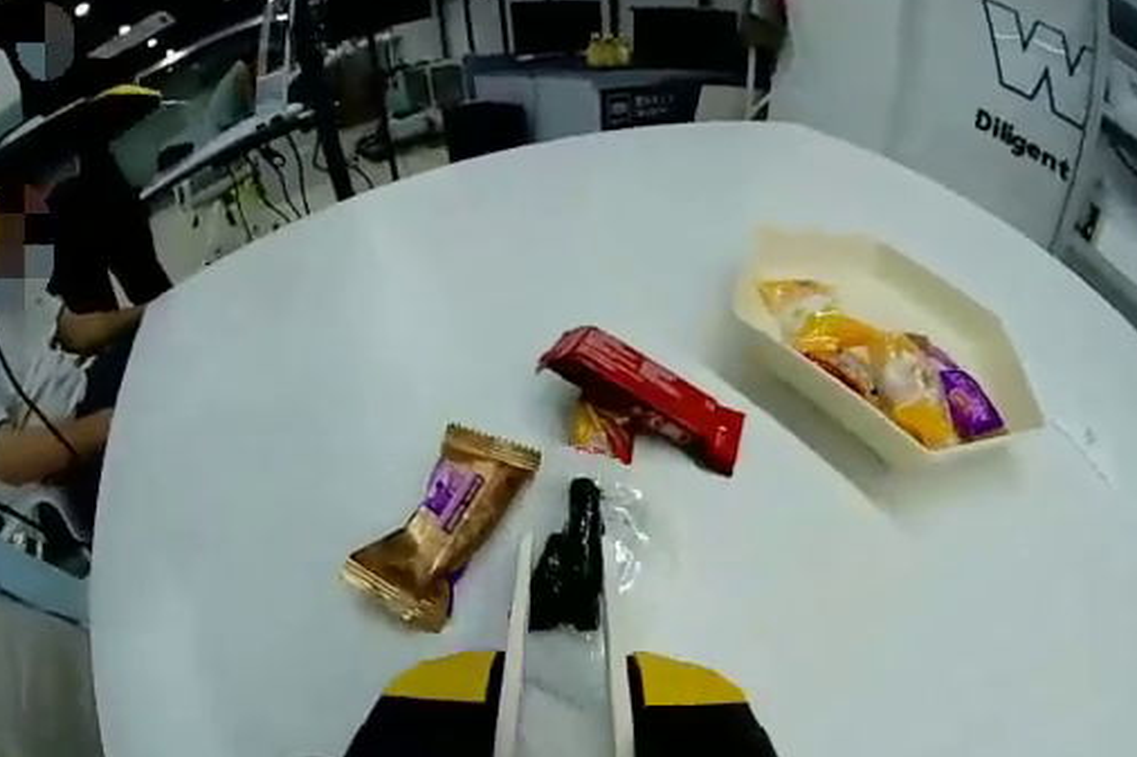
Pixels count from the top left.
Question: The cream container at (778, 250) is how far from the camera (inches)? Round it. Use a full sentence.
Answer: The cream container at (778, 250) sits 11 inches from the camera.

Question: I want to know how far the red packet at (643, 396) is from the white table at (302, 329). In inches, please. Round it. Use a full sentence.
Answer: From the red packet at (643, 396) to the white table at (302, 329) it is 10 inches.

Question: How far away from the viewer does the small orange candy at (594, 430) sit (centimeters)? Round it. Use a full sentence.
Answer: In camera coordinates, the small orange candy at (594, 430) has a depth of 20 centimeters.

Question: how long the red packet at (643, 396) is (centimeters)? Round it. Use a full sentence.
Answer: At its longest, the red packet at (643, 396) measures roughly 9 centimeters.

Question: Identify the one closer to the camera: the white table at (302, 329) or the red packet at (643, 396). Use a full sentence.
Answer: Between the white table at (302, 329) and the red packet at (643, 396), the one closer to the camera is the red packet.

